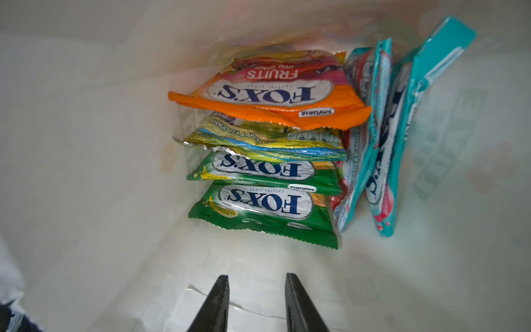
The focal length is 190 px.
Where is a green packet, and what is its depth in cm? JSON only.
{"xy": [281, 211], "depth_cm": 16.5}
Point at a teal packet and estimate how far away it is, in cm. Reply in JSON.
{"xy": [417, 68], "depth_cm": 10.8}
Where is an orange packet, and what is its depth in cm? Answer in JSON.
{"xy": [292, 89], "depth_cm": 14.3}
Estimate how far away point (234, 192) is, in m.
0.172
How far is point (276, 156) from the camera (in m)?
0.149
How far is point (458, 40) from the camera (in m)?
0.097
